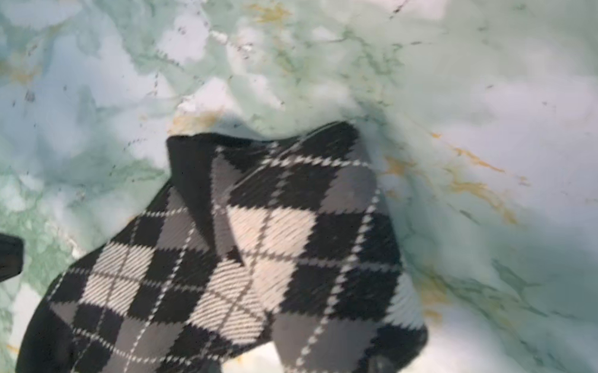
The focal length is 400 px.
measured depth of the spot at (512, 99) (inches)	6
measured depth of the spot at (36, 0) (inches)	10
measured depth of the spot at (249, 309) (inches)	7
